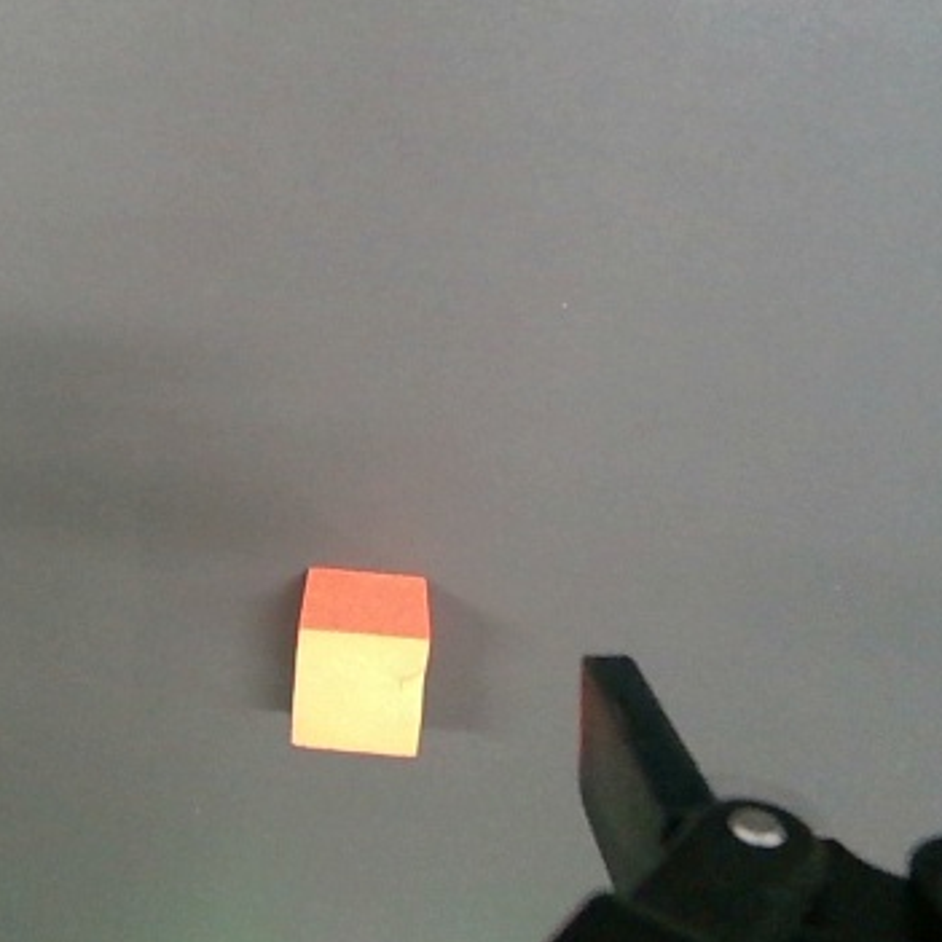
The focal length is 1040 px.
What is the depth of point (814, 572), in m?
0.514
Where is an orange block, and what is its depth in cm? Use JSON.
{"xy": [360, 664], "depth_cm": 47.3}
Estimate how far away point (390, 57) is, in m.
0.469
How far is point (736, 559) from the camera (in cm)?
51.5
